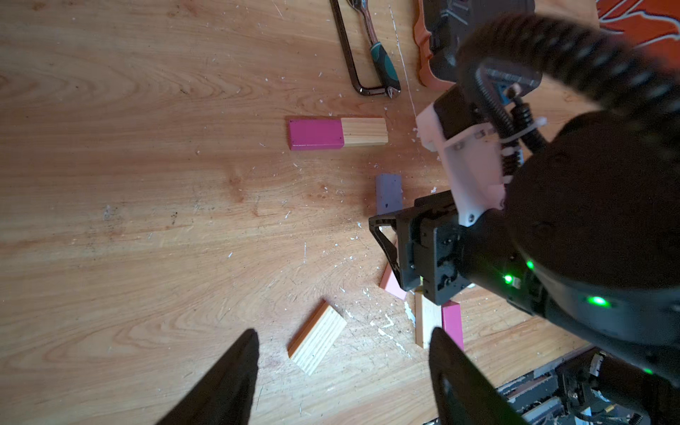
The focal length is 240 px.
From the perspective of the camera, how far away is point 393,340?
11.20 inches

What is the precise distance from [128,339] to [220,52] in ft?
0.86

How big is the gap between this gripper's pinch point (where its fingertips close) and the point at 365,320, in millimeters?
195

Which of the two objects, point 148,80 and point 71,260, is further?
point 148,80

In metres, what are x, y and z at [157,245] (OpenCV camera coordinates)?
(-0.166, 0.033, 0.212)

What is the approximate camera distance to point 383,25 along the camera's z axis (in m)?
0.33

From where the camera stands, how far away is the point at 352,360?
10.42 inches

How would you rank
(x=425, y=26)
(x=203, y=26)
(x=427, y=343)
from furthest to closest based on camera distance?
1. (x=425, y=26)
2. (x=427, y=343)
3. (x=203, y=26)

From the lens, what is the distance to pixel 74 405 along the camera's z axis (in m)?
0.18

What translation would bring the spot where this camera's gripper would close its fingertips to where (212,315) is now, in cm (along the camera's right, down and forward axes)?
(-12.2, 4.5, 12.6)

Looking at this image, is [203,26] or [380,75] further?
[380,75]

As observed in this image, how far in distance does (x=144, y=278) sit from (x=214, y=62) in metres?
0.20

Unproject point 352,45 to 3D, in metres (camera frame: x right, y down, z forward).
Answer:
(0.012, -0.192, 0.305)

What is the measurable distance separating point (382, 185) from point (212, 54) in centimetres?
22.5

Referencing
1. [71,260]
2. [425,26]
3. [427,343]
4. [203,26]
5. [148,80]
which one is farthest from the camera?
[425,26]

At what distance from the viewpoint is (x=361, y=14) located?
31.4 cm

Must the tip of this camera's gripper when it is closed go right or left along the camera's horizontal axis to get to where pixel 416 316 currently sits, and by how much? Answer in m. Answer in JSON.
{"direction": "right", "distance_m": 0.090}

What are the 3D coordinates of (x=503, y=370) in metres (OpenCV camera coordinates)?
(0.228, 0.221, 0.340)

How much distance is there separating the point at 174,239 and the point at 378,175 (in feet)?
0.73

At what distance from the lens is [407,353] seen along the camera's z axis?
11.40 inches

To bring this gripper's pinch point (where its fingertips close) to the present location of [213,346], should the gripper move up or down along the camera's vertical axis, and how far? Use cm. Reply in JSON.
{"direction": "down", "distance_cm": 7.1}

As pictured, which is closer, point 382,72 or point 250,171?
point 250,171

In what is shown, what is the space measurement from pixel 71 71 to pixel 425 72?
367 mm

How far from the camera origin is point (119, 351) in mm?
196

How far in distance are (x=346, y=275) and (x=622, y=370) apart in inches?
19.42

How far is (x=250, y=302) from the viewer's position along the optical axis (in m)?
0.23

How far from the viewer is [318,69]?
28.4 centimetres
